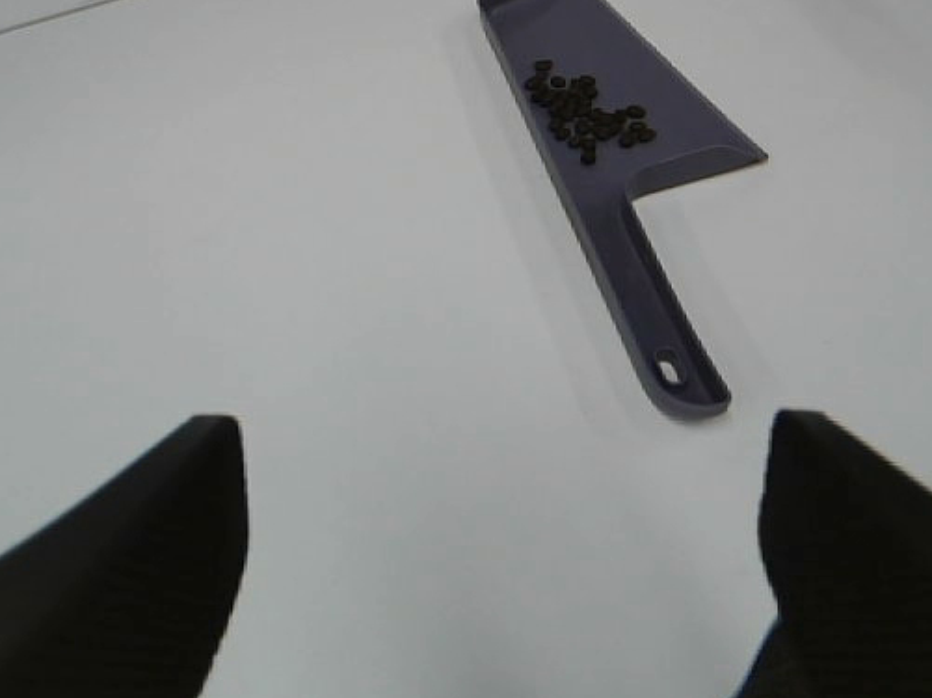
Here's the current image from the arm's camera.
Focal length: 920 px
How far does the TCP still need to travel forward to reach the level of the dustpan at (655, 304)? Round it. Approximately 31 centimetres
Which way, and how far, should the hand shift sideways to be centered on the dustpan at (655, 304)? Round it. Right: 8 centimetres
